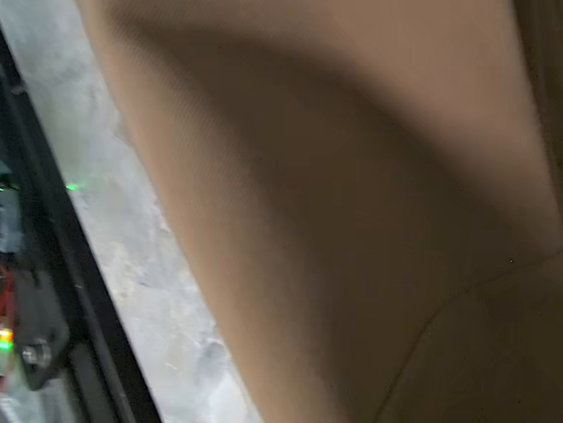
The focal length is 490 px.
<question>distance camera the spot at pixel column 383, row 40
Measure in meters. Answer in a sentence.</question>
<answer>The spot at pixel column 383, row 40 appears at a camera distance of 0.088 m.</answer>
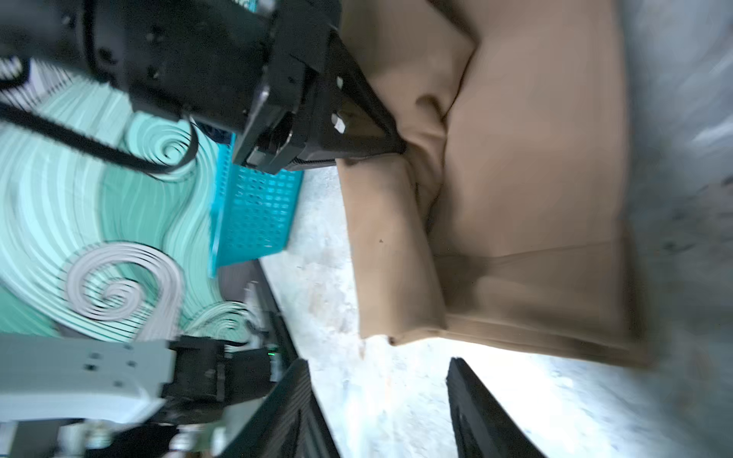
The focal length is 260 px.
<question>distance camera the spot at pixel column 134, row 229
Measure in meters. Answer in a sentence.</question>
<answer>The spot at pixel column 134, row 229 appears at a camera distance of 0.529 m.</answer>
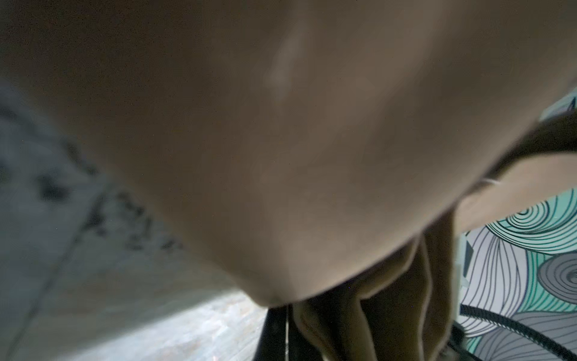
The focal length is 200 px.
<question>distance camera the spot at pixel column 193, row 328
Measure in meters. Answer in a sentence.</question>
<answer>The spot at pixel column 193, row 328 appears at a camera distance of 0.087 m.</answer>
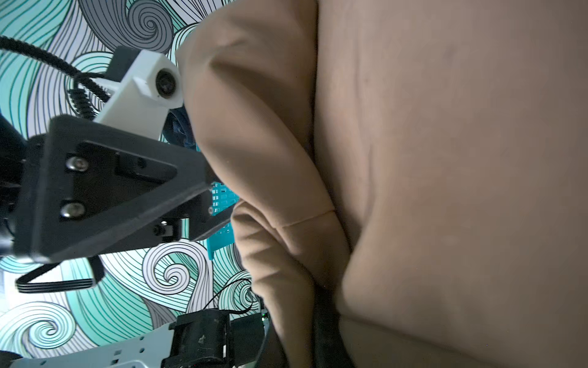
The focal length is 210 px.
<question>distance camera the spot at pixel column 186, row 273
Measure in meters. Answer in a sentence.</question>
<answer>The spot at pixel column 186, row 273 appears at a camera distance of 0.618 m.</answer>
